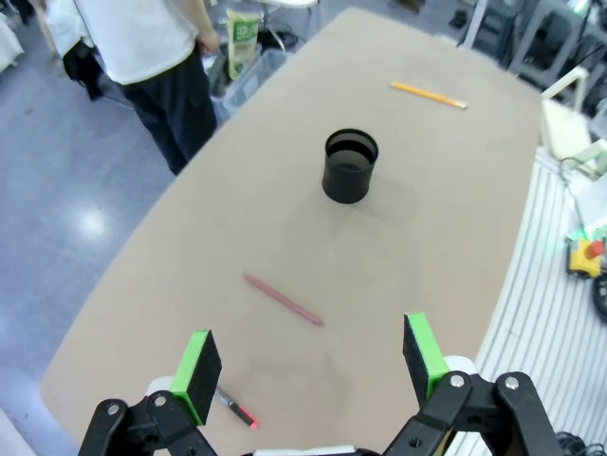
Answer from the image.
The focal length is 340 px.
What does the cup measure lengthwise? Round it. 13 cm
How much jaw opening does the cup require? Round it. 7 cm
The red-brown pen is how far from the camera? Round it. 53 cm
